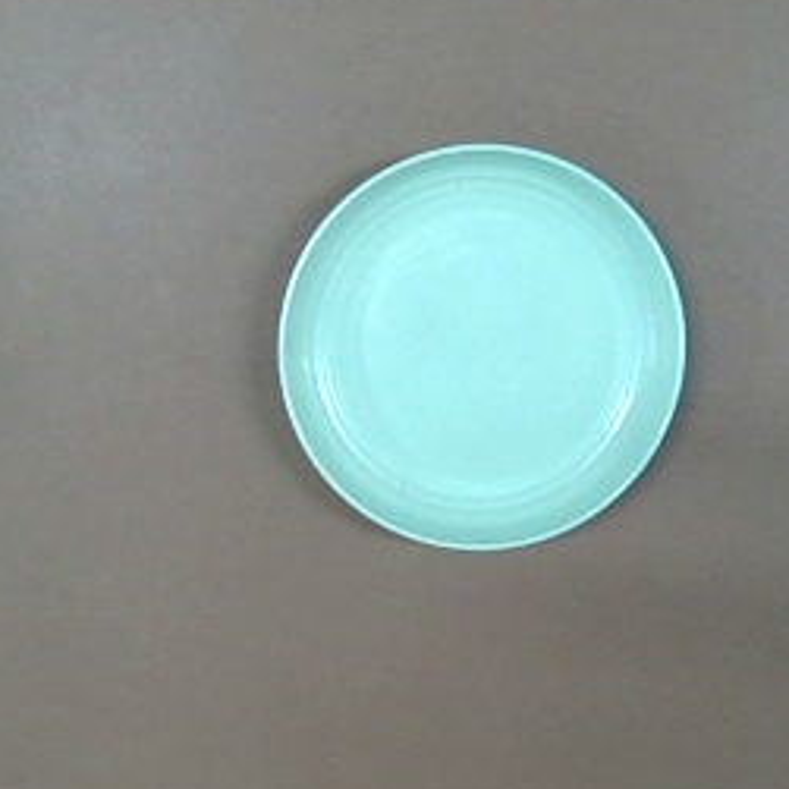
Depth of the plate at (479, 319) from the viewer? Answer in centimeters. About 61.4 centimetres
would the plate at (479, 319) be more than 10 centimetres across Yes
